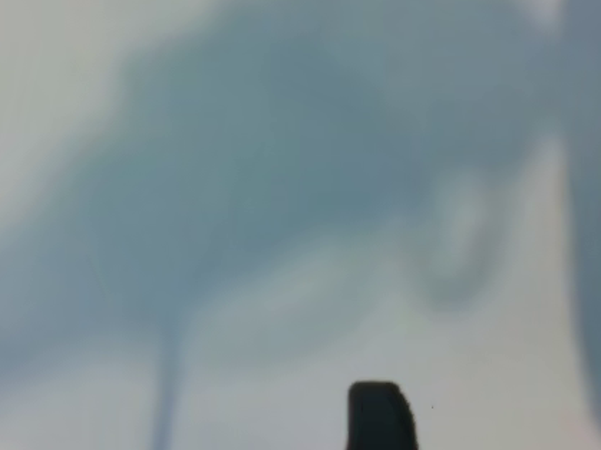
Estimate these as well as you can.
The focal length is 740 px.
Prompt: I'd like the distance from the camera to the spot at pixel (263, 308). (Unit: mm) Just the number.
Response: 268

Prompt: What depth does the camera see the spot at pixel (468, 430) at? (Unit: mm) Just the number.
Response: 263

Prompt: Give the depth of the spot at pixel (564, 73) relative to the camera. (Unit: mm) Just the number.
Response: 265

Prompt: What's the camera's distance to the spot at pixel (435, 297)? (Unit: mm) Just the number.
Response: 265

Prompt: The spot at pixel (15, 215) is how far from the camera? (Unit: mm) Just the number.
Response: 275

